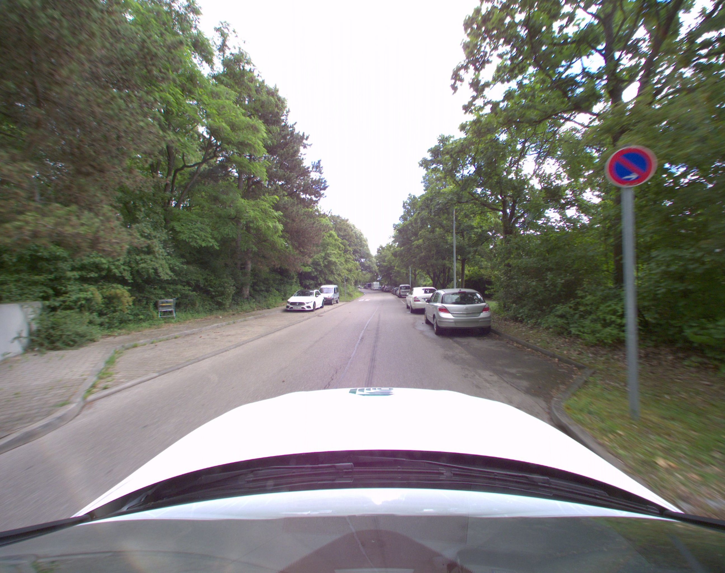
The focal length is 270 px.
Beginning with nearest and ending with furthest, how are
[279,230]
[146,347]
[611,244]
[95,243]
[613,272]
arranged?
[95,243], [611,244], [613,272], [146,347], [279,230]

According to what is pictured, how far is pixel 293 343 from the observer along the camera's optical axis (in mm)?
7515

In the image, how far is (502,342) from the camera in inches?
279

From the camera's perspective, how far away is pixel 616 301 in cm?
564

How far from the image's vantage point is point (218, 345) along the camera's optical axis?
7.20 m

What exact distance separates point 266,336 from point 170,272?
5.21 meters

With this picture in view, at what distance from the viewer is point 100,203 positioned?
19.4 feet

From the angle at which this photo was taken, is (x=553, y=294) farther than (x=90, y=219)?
Yes

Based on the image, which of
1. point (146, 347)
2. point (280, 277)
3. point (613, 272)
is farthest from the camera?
point (280, 277)

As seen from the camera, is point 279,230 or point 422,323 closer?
point 422,323

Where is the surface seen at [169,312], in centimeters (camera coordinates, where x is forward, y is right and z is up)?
(1250, -910, -128)

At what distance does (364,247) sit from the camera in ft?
215

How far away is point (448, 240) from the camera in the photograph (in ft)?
74.5

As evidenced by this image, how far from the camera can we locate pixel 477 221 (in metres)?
18.5

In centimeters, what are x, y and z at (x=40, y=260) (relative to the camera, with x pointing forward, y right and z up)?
(778, -939, 68)

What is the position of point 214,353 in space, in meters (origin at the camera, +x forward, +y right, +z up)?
(6.42, -3.62, -1.59)

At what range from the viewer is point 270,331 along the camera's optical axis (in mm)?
9496

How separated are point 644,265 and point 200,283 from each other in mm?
16356

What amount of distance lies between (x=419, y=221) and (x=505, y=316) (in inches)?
195

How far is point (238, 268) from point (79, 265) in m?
10.7

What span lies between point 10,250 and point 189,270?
5807mm

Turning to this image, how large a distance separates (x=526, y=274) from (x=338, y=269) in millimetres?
26775

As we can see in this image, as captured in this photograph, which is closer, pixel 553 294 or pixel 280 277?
pixel 553 294
